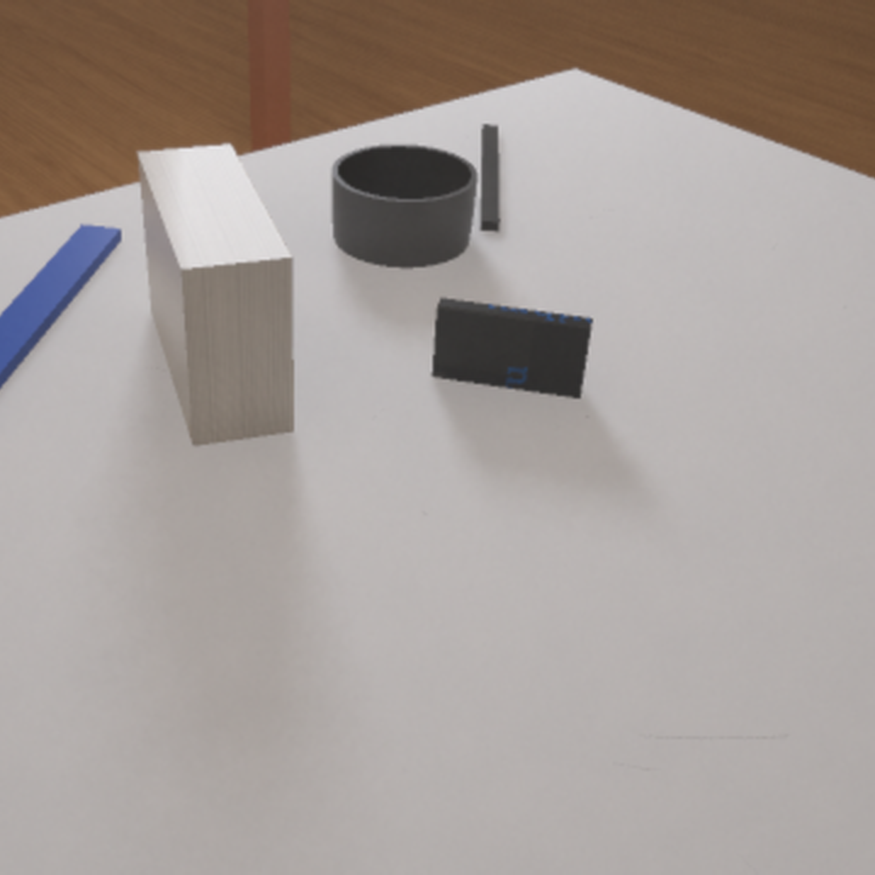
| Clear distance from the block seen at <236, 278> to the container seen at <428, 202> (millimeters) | 61 mm |
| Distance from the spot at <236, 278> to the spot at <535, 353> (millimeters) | 115 mm |
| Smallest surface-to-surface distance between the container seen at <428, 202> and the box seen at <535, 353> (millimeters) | 80 mm |
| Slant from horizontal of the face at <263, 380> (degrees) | 90° |
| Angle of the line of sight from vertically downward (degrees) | 55° |
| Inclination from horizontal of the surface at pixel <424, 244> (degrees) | 87° |
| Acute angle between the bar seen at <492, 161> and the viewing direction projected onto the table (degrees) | 0° |
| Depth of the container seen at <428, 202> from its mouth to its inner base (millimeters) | 28 mm |
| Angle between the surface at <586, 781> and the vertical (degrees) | 90° |
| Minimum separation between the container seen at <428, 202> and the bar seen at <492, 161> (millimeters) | 6 mm |
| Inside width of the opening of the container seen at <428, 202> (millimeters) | 58 mm |
